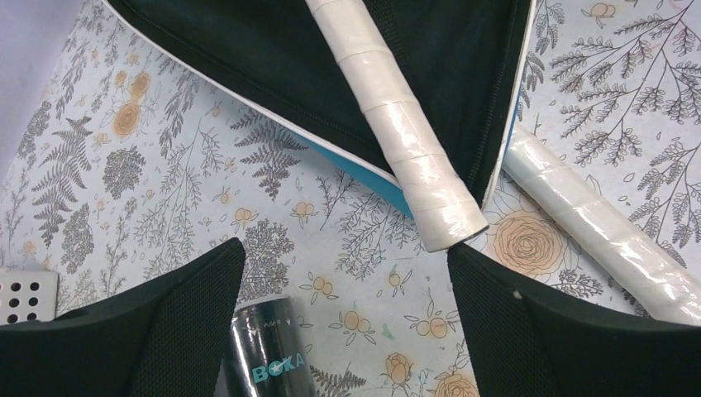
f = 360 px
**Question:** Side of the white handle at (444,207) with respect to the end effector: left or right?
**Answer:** right

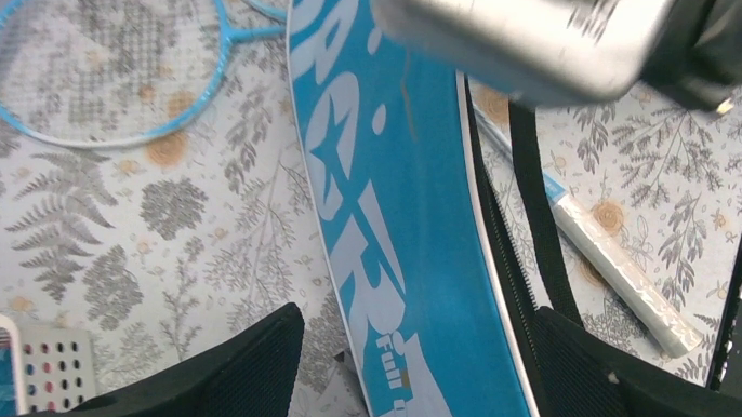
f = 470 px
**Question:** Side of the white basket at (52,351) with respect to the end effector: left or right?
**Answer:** left

